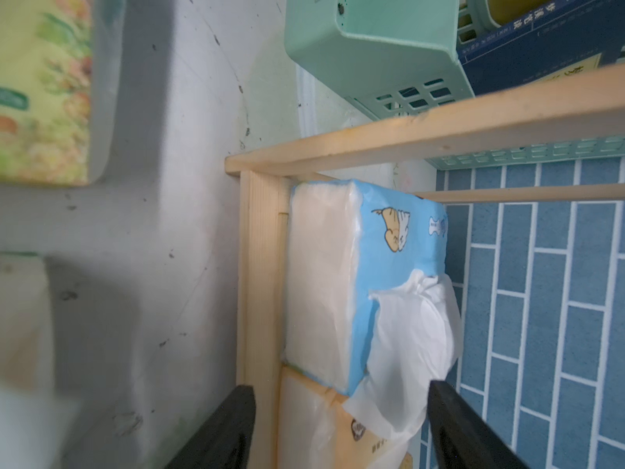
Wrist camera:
[INFO] the spot at pixel (528, 308) depth (from camera): 34.2 centimetres
[INFO] farther from camera (the spot at pixel (466, 230) vs the peach pack @ (313, 425)): the spot at pixel (466, 230)
[INFO] range to the light blue pack @ (395, 251): 14.8 centimetres
[INFO] farther target (the spot at pixel (68, 51), the spot at pixel (380, 59)): the spot at pixel (380, 59)
[INFO] Euclidean the spot at pixel (466, 230)–the peach pack @ (313, 425): 37.1 centimetres
[INFO] sensor-to-spot at pixel (196, 220) distance: 14.4 centimetres
